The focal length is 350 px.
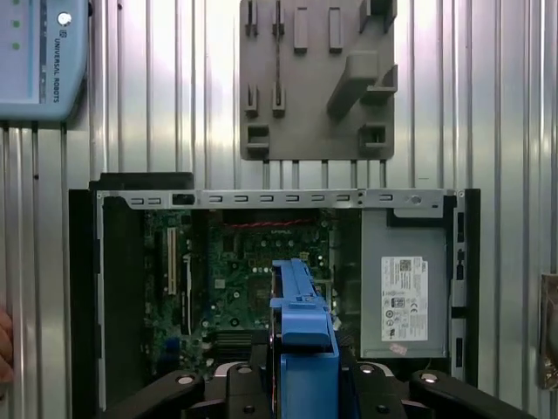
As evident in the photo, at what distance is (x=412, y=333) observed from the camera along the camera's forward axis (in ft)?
1.037

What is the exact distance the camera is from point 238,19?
1.549 ft

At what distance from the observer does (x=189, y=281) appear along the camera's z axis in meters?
0.387

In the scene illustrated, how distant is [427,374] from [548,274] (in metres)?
0.491

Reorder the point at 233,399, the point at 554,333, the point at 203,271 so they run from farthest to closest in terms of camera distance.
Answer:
the point at 554,333
the point at 203,271
the point at 233,399

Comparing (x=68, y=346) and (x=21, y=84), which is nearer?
(x=21, y=84)

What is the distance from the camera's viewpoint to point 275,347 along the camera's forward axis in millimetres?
130

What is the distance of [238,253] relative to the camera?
0.454 meters

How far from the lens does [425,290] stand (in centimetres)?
31.6

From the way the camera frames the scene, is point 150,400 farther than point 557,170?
No

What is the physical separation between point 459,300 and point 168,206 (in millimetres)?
270

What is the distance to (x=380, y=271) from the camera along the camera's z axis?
316 millimetres

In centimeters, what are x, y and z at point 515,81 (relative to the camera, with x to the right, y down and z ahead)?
(33.0, -18.2, 47.3)

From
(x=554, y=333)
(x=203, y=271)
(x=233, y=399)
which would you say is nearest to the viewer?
(x=233, y=399)

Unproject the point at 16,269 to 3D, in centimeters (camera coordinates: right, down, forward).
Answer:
(-36.3, 7.8, 47.6)

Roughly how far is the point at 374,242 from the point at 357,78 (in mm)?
155

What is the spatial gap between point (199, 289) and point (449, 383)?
1.122 feet

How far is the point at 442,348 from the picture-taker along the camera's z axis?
31.5 centimetres

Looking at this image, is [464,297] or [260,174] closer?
[464,297]

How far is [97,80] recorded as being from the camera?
472 mm

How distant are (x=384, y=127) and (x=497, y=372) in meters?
0.374

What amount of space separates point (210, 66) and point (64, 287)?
1.203ft

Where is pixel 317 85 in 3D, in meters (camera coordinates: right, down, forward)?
(0.055, -0.172, 0.463)
